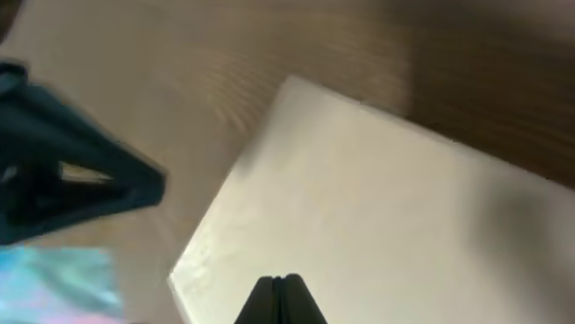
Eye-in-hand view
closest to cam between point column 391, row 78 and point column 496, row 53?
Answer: Point column 496, row 53
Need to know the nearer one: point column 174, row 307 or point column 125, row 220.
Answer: Point column 174, row 307
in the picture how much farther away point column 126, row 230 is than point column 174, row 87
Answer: About 0.115 m
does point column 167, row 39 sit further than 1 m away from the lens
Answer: Nope
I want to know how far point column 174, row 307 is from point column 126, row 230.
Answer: About 0.280 m
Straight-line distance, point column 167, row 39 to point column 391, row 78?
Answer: About 0.539 m
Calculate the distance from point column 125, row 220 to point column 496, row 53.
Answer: About 0.727 m
